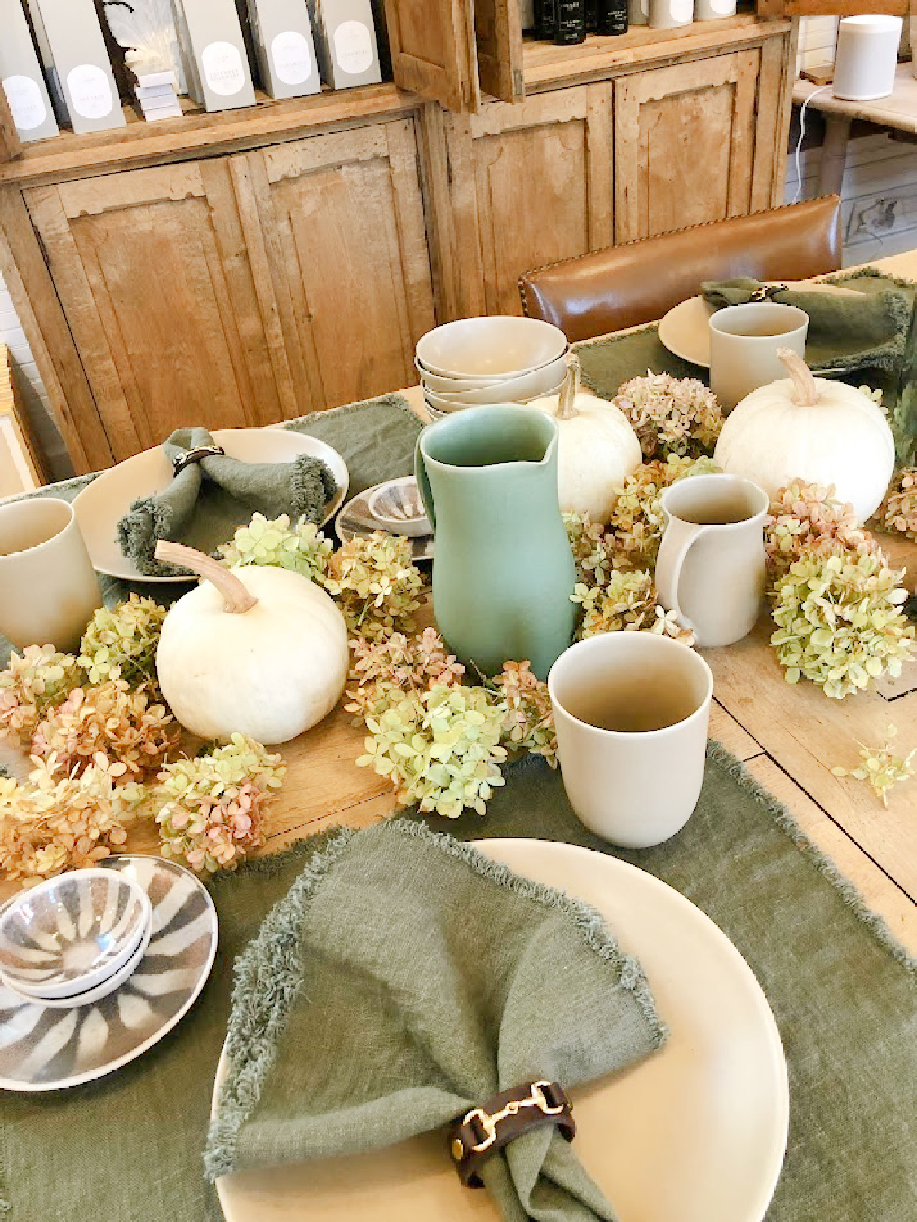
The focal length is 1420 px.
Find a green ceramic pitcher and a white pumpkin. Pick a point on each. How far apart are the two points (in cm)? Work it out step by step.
Green ceramic pitcher: at (498, 537), depth ≈ 103.4 cm
White pumpkin: at (249, 650), depth ≈ 105.5 cm
Difference in the image plane ≈ 20.2 cm
Depth difference = 105.5 - 103.4 = 2.1 cm
Total distance = √(difference in the image plane² + depth difference²) = √(20.2² + 2.1²) = 20.3 cm
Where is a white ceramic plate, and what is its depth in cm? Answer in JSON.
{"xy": [159, 476], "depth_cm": 142.9}
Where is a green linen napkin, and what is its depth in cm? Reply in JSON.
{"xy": [220, 498], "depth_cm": 135.4}
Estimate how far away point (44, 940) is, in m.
0.947
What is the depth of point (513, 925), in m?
0.908
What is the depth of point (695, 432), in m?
1.299
